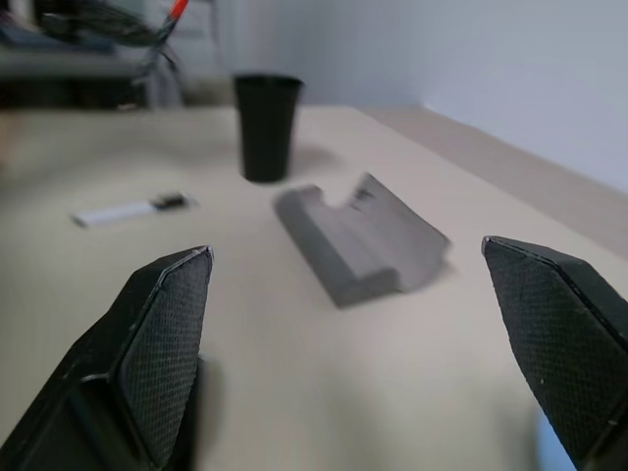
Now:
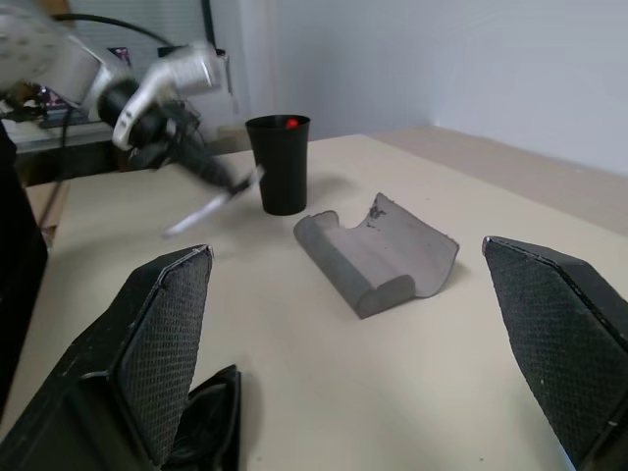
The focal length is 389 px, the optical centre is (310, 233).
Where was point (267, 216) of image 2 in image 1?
[245, 182]
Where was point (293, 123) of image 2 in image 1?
[285, 85]
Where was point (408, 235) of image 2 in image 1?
[395, 223]
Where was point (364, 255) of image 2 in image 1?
[347, 239]
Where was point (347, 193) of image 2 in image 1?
[332, 169]
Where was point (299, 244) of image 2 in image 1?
[279, 219]
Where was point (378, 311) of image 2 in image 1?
[358, 302]
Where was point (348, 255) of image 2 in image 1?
[330, 237]
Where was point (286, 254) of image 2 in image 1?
[263, 228]
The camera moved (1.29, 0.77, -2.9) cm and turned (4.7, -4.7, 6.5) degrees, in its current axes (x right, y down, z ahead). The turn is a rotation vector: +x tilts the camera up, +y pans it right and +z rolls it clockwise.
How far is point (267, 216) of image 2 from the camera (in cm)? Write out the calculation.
Same point in image 1: (245, 182)
Lens distortion: small
Corrected for the turn = (245, 182) rotated by (-4.7, 4.7, -6.5) degrees = (274, 220)
Shift in x = 274 − 267 = 7 px, too small to triangulate
Depth ≈ 50.4 cm
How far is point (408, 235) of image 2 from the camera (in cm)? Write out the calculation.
Same point in image 1: (395, 223)
Lens distortion: small
Corrected for the turn = (395, 223) rotated by (-4.7, 4.7, -6.5) degrees = (429, 243)
Shift in x = 429 − 408 = 21 px
Pixels from centre = 429 − 310 = 119 px
Depth = (focal length × move right − pixels from centre × move ahead) / shift = (389 × 1.29 − 119 × (-2.9)) / 21 = (501.81 − (-345.1)) / 21 = 846.91 / 21 = 40.3 cm
